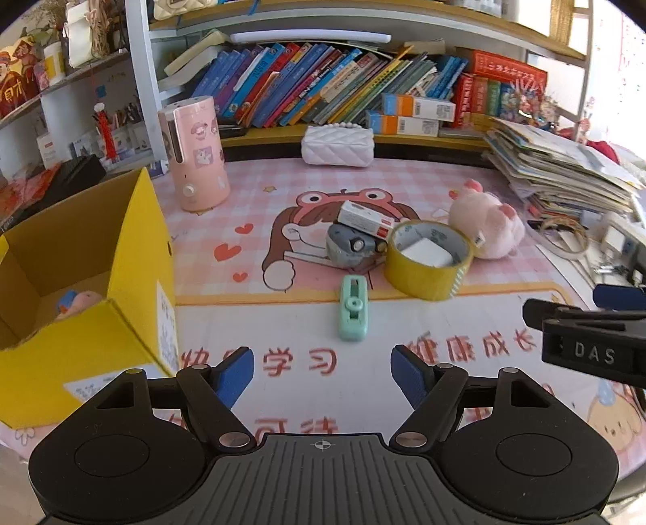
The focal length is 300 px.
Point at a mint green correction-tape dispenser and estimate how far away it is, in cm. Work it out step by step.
Location: (353, 309)
Endpoints: (338, 308), (368, 308)
Apparent size = 368 − 338 = 30 px
True size ≈ 2.5 cm
Depth = focal length × true size ÷ apparent size = 300 × 2.5 ÷ 30 = 25.0 cm
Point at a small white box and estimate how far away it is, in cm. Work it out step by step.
Location: (365, 220)
Endpoints: (340, 210), (390, 230)
Apparent size = √((390 − 340)² + (230 − 210)²) = 54 px
True size ≈ 5.1 cm
Depth = focal length × true size ÷ apparent size = 300 × 5.1 ÷ 54 = 28.3 cm
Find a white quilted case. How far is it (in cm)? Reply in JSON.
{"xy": [336, 145], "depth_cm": 46.1}
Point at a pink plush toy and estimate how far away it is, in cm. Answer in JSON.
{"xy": [486, 220], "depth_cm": 26.9}
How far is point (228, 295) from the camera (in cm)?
29.2
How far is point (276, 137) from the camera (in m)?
0.539
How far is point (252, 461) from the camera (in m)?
0.053
